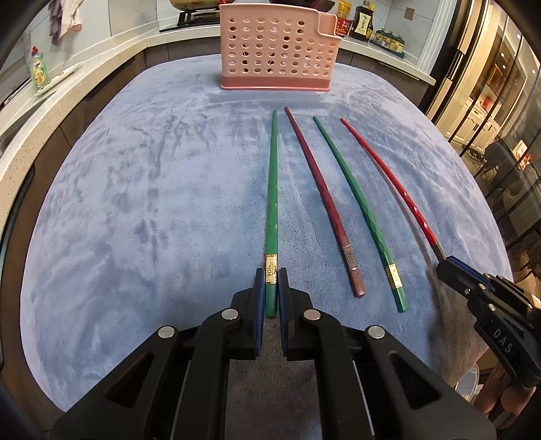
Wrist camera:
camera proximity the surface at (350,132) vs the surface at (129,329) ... The surface at (129,329)
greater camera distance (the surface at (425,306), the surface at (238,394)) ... The surface at (425,306)
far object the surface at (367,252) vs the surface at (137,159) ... The surface at (137,159)
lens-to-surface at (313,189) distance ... 7.0 inches
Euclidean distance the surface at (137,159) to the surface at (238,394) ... 9.0 inches
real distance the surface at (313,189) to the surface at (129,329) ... 7.3 inches
